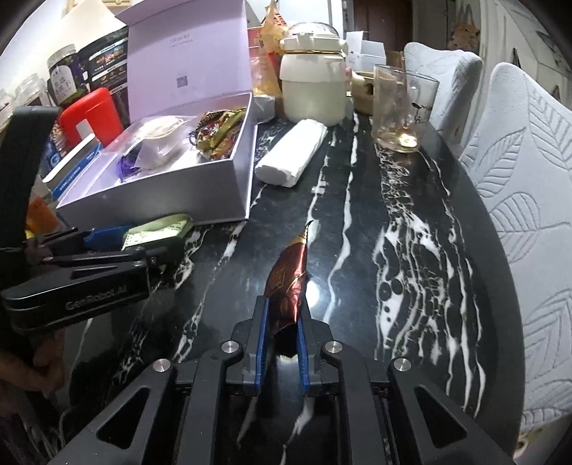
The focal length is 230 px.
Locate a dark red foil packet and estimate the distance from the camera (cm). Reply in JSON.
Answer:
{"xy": [287, 286], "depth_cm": 10.9}

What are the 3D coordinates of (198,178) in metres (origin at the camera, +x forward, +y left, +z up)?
(0.154, 0.064, 0.040)

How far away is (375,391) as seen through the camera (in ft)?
0.197

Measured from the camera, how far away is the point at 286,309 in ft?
0.340

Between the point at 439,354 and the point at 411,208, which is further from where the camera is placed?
the point at 411,208

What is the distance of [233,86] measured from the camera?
0.283 m

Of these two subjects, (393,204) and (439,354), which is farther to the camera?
(393,204)

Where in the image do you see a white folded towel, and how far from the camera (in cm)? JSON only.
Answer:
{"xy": [291, 155], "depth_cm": 21.6}

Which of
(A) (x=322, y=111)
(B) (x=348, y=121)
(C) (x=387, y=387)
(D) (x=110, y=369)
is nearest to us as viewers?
(C) (x=387, y=387)

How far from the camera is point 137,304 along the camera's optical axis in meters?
0.138

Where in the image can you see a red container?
(90, 115)

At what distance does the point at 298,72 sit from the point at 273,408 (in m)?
0.335

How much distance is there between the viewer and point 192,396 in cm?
4.8

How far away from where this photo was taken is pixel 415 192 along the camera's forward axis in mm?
203

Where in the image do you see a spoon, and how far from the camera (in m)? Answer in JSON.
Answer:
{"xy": [407, 140], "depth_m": 0.242}

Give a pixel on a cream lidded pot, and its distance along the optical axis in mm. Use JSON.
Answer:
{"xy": [311, 89], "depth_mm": 252}

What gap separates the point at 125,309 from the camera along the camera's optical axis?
0.134 metres

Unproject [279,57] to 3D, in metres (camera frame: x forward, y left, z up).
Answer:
(0.261, 0.008, 0.263)

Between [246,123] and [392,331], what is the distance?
219mm

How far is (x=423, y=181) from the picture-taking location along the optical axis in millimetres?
215

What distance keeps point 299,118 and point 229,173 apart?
0.634 ft

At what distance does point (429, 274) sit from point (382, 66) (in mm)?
242
